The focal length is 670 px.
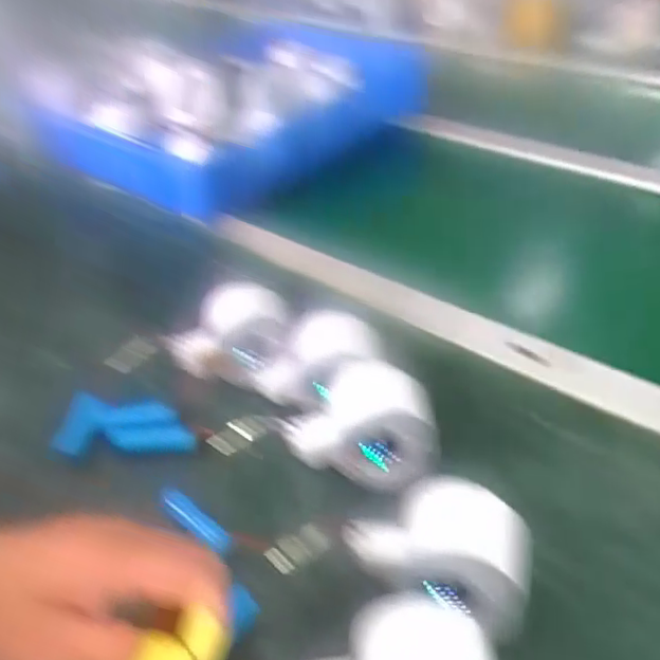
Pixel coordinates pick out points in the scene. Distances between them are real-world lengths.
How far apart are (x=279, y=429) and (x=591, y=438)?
0.204 m

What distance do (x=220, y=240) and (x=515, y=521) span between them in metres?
0.404

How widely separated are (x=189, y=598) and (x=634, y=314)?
0.722m

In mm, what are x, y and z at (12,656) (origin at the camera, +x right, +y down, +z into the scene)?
(-126, 129, 266)

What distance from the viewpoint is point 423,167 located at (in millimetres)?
891

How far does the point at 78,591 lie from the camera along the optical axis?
276 mm

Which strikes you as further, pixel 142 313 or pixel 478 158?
pixel 478 158

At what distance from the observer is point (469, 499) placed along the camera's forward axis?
34.1 cm

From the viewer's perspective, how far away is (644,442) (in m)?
0.430

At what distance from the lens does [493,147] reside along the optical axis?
793 mm

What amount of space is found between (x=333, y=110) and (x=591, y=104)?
517 millimetres

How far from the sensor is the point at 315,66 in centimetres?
80.9

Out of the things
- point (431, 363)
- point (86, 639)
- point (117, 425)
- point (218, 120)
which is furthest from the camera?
point (218, 120)

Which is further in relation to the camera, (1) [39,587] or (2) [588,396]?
(2) [588,396]

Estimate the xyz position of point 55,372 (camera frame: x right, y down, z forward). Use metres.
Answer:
(-0.208, 0.033, 0.510)

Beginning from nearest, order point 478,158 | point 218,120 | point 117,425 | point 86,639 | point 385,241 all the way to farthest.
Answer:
1. point 86,639
2. point 117,425
3. point 218,120
4. point 478,158
5. point 385,241

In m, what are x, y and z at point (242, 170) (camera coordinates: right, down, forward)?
(-0.089, -0.162, 0.683)

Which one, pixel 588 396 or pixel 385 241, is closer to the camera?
pixel 588 396

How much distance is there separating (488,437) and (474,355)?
3.32 inches

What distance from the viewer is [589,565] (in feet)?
1.203

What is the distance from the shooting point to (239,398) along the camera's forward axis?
479 mm

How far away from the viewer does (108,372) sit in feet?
1.663

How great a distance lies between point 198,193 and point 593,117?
0.793 metres
